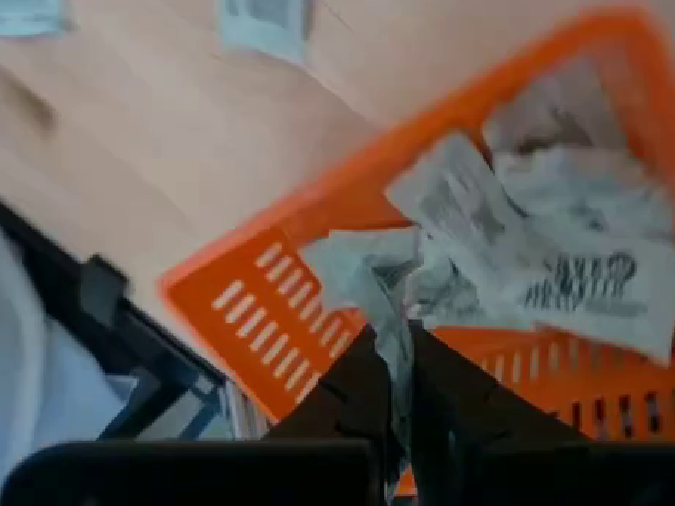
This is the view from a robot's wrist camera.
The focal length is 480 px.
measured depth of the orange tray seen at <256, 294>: 0.177 m.
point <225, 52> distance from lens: 0.166 m.
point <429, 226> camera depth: 0.154 m.
